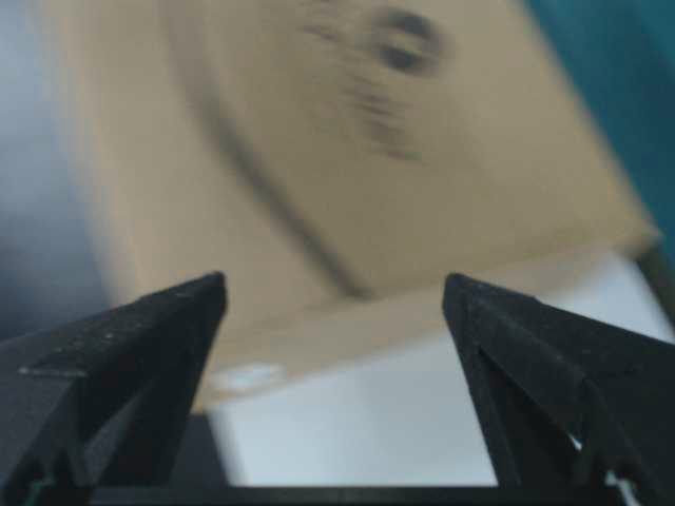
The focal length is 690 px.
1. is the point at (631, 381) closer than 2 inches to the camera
no
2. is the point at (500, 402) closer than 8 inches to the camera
yes
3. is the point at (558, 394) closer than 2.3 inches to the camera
no
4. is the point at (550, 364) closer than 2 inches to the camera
no
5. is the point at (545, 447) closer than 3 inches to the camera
no
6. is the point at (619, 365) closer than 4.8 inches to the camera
yes
